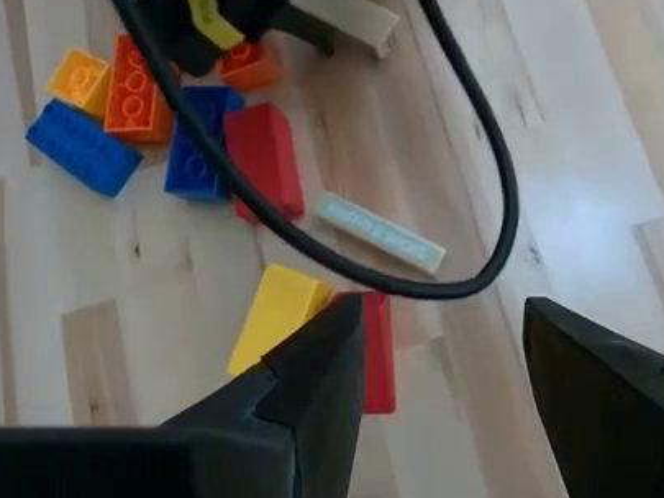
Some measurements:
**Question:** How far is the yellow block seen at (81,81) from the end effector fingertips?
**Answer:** 31.9 cm

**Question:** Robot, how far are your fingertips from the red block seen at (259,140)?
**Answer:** 20.8 cm

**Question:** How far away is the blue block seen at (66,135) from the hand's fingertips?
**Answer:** 30.3 cm

